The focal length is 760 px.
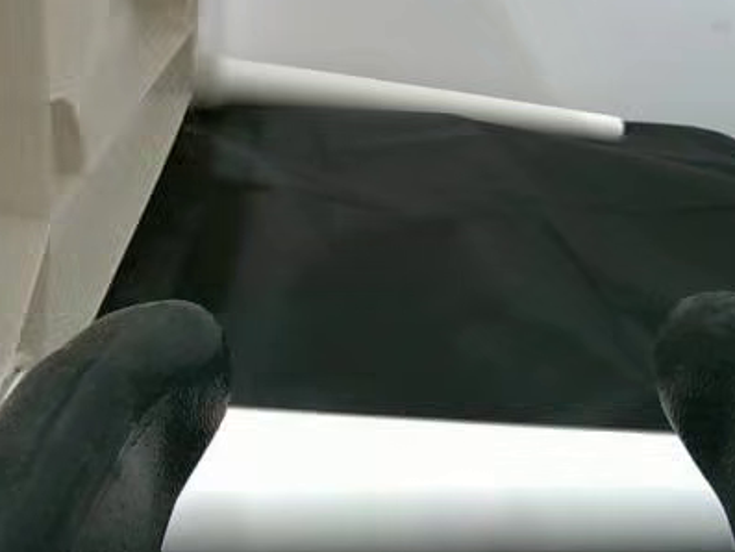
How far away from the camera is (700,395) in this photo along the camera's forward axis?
8.9 centimetres

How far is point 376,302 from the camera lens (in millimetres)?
305

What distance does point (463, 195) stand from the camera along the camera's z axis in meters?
0.443

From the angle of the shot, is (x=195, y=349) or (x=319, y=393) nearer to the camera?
(x=195, y=349)

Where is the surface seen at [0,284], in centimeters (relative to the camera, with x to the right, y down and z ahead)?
(-7.6, 0.2, 15.8)

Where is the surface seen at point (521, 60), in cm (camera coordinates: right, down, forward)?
(14.0, -19.8, 68.7)

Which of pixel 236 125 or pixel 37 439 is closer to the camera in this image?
pixel 37 439

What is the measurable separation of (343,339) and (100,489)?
0.210 meters

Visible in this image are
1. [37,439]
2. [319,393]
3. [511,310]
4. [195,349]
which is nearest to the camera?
[37,439]

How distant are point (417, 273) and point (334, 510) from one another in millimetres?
178

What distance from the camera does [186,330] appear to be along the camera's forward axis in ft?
0.292

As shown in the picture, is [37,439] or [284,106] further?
[284,106]

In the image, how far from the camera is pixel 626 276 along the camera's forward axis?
1.148 feet

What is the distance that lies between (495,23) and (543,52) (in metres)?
0.053

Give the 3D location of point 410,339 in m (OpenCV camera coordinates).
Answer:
(0.016, 0.024, 0.279)

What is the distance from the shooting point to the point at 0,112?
14.9 centimetres

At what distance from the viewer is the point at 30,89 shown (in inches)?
6.29

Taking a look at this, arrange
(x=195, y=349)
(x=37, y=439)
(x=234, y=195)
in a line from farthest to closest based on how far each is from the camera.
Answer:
(x=234, y=195) > (x=195, y=349) > (x=37, y=439)

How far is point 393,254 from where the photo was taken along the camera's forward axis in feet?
1.159

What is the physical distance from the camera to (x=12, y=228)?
0.161m

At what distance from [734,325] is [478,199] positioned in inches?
14.05

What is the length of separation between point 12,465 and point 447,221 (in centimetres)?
35.0
